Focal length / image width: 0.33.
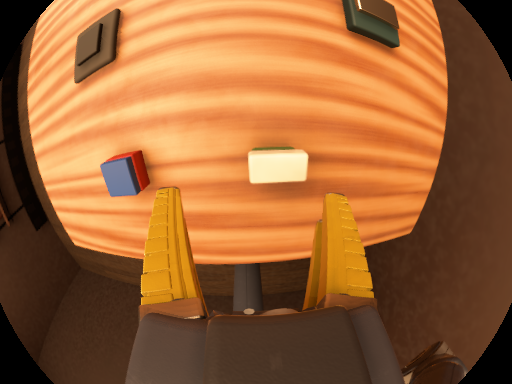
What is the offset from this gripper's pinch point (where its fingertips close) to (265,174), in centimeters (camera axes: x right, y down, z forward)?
(1.2, -3.4, 2.3)

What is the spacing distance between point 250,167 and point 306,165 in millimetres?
58

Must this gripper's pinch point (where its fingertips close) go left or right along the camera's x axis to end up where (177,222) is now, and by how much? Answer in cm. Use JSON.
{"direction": "left", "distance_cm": 4.4}

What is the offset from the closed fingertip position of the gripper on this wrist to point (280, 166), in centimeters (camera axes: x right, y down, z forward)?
(2.7, -4.2, 1.9)

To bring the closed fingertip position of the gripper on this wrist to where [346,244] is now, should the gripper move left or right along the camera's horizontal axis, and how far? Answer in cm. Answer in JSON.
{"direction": "right", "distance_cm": 5.2}

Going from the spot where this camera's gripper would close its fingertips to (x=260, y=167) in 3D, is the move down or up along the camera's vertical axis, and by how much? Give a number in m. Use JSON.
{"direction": "up", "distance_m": 0.040}

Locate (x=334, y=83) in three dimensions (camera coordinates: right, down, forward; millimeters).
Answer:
(100, -138, 166)

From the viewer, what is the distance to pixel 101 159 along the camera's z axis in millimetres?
191

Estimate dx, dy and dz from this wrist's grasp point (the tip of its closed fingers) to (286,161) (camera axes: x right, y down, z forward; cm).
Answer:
(3.3, -4.6, 1.7)

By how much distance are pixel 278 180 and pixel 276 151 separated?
0.030m

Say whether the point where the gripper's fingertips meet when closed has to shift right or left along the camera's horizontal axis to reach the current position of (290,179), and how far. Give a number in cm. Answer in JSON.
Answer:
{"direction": "right", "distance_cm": 3.9}

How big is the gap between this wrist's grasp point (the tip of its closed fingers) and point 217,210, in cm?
11.5

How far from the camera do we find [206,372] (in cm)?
1.6

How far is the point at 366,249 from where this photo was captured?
36.26 inches

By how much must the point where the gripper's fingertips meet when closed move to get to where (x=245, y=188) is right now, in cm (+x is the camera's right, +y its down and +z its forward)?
(-1.2, -2.1, 8.5)

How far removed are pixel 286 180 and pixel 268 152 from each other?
0.035m

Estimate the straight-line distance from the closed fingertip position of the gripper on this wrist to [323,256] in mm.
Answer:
77

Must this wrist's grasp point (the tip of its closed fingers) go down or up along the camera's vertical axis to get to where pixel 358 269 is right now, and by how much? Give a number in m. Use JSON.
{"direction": "down", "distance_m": 0.021}

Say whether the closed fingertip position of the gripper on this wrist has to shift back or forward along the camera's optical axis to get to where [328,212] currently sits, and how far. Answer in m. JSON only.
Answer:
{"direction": "back", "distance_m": 0.035}

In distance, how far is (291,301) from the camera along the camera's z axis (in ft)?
5.954
